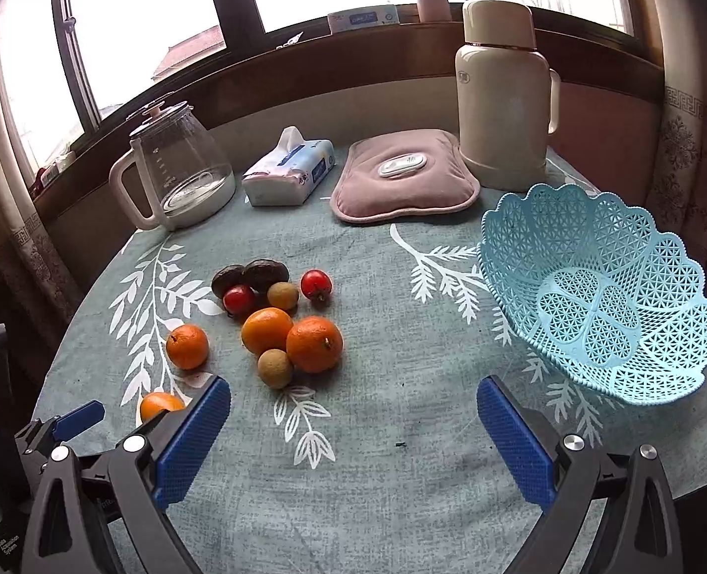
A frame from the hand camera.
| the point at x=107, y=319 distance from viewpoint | 30.2 cm |
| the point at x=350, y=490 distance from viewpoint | 15.0 cm |
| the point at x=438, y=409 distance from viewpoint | 17.5 cm |
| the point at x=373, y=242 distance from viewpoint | 30.2 cm |
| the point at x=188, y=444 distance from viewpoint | 7.3 cm |
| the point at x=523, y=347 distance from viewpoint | 19.1 cm |
